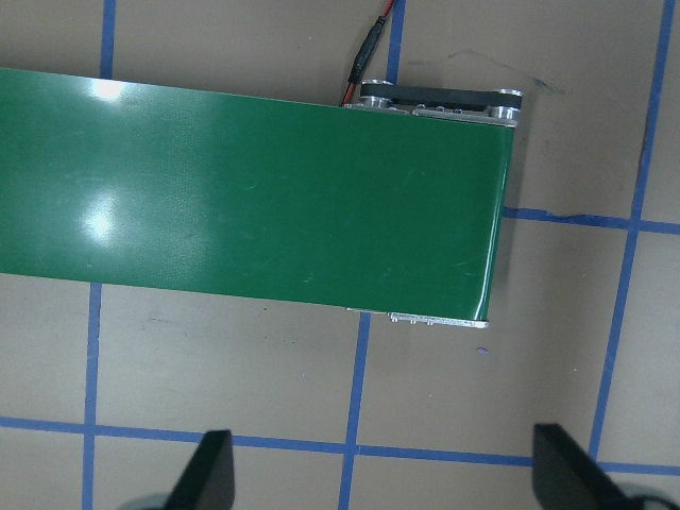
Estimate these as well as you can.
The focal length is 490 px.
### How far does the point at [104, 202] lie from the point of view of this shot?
36.4 cm

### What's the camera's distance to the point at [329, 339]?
45.2 cm

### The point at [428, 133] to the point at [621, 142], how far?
19.8 cm

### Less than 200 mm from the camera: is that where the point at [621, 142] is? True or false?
false

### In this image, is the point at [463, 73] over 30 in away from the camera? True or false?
false

